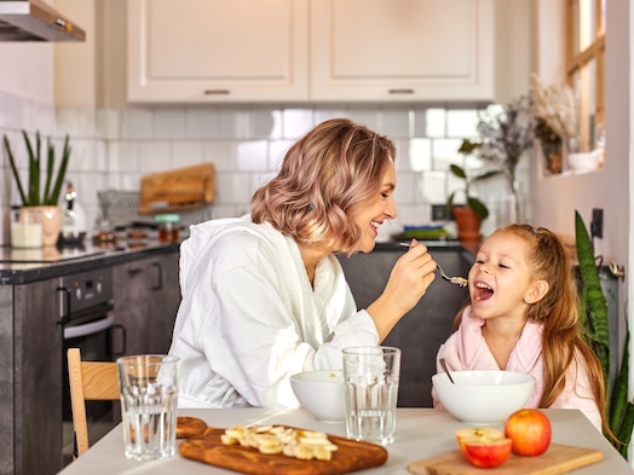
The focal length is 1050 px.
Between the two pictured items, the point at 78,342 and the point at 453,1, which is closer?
the point at 78,342

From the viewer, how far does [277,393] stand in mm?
1899

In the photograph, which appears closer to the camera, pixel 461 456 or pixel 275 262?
pixel 461 456

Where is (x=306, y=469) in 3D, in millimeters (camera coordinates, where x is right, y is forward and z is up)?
(-12, 1270, -281)

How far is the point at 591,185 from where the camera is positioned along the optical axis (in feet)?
11.8

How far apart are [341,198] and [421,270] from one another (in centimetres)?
25

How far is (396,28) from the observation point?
5257mm

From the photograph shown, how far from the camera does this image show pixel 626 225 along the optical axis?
300 cm

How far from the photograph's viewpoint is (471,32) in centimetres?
525

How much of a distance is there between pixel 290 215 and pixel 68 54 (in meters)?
3.64

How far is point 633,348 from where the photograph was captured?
2.95 meters

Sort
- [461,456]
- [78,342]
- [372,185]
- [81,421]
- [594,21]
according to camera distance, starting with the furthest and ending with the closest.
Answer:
1. [594,21]
2. [78,342]
3. [372,185]
4. [81,421]
5. [461,456]

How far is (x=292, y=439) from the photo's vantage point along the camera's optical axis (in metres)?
1.38

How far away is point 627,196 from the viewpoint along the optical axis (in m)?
2.98

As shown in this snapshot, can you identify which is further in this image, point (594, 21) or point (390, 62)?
point (390, 62)

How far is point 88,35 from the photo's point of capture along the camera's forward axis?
5470 millimetres

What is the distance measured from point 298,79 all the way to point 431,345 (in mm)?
1489

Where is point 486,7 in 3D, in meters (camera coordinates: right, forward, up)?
(0.85, 5.23, 1.14)

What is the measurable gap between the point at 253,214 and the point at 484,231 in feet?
11.5

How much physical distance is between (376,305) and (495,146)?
357 cm

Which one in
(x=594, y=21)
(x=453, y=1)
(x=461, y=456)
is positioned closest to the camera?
(x=461, y=456)

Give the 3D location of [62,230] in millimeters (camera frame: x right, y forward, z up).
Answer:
(-1171, 4824, 33)

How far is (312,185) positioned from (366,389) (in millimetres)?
786
